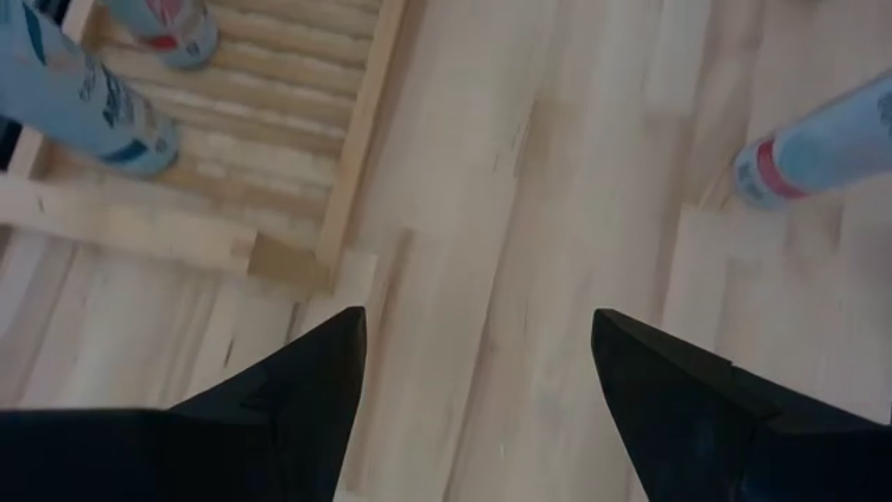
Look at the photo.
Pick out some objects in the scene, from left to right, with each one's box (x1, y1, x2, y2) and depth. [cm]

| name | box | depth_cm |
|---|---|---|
| light blue can | [0, 0, 178, 177] | 23.6 |
| wooden slatted rack | [0, 0, 407, 290] | 36.4 |
| light blue can | [103, 0, 219, 68] | 32.9 |
| light blue can | [735, 74, 892, 209] | 28.0 |

